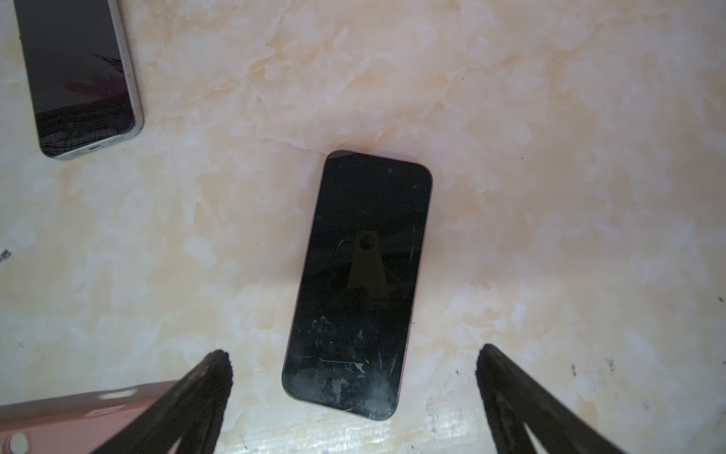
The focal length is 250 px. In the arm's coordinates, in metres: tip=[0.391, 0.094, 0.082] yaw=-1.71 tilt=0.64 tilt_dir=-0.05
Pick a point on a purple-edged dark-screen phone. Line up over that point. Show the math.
Purple-edged dark-screen phone: at (357, 283)
Where the gripper would land: (356, 322)
Error right in the image ≈ 0.001 m
Error up in the image ≈ 0.021 m
Image right, in the arm's axes = (cos(yaw), sin(yaw)) = (cos(-1.71), sin(-1.71)) = (-0.139, -0.990)
Image up, in the arm's axes = (-sin(yaw), cos(yaw)) = (0.990, -0.139)
Move = error right × image right + error up × image up = 0.001 × (-0.139, -0.990) + 0.021 × (0.990, -0.139) = (0.021, -0.004) m
Goal = tip + move = (0.391, 0.094) + (0.021, -0.004) = (0.412, 0.090) m
Distance to move = √(0.021² + (-0.004)²) = 0.021 m
Lined up before the move (within 0.02 m)? 0.021 ≥ 0.02, so no
